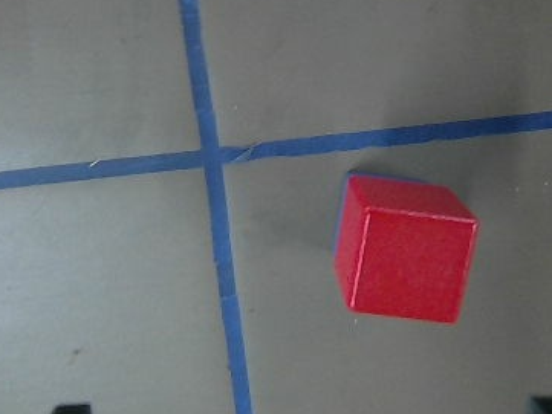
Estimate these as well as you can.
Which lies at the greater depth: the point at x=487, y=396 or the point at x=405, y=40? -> the point at x=487, y=396
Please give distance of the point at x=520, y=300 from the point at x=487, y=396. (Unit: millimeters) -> 65 mm
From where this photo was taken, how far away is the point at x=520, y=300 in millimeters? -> 418 mm
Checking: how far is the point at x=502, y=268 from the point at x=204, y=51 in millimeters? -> 207 mm
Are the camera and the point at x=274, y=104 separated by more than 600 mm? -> no
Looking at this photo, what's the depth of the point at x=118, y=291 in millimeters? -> 407 mm
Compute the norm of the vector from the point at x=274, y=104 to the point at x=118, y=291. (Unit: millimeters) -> 139 mm
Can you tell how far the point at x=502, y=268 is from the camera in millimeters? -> 411 mm
